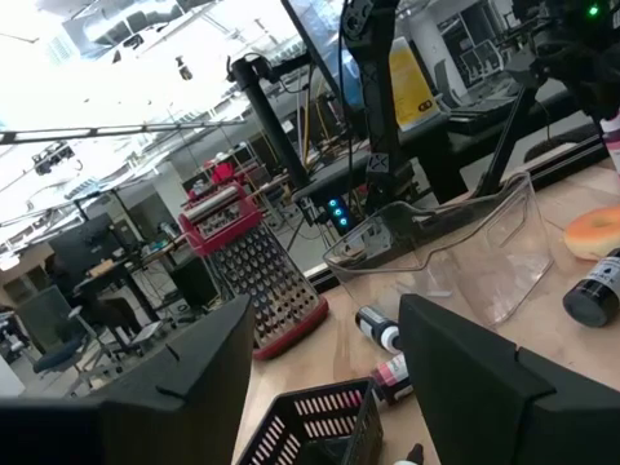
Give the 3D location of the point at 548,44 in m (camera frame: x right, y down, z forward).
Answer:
(0.270, -0.213, 0.485)

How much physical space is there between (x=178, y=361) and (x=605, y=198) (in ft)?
2.155

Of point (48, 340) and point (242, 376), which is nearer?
point (242, 376)

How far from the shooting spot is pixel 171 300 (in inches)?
169.15

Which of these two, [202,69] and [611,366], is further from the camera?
[202,69]

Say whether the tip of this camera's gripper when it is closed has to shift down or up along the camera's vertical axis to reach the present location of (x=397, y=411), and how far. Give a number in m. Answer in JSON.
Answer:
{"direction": "down", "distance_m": 0.147}

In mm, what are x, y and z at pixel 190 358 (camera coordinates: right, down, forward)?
(-20, 21, 68)

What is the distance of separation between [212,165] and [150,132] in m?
0.798

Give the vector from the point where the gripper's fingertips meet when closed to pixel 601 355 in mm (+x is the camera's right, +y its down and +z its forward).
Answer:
(223, 77, 225)

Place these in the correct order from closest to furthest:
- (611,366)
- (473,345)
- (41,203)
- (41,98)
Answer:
(473,345), (611,366), (41,98), (41,203)

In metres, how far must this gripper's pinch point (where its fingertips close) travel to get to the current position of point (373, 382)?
0.283

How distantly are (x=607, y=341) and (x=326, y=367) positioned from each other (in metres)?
0.301

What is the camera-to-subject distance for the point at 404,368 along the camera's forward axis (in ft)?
1.322

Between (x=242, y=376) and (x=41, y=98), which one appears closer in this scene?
(x=242, y=376)

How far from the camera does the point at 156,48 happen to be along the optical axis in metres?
4.564

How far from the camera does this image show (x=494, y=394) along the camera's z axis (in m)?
0.068

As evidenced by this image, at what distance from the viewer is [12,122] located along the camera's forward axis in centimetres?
397.0

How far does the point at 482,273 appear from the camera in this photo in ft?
1.444

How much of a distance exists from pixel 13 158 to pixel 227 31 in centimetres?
275.1

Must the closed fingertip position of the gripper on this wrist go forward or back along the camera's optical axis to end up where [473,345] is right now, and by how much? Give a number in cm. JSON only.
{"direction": "back", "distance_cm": 3.3}

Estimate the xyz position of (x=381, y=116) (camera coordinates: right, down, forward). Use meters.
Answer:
(0.113, -0.183, 0.670)

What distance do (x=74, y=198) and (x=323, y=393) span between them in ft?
16.556

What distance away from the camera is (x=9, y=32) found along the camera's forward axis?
3.372 m

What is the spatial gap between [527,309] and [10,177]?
5.361 meters

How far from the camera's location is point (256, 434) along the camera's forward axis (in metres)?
0.376

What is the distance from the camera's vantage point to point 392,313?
0.515m

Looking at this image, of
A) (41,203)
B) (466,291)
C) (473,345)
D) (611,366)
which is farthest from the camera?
(41,203)
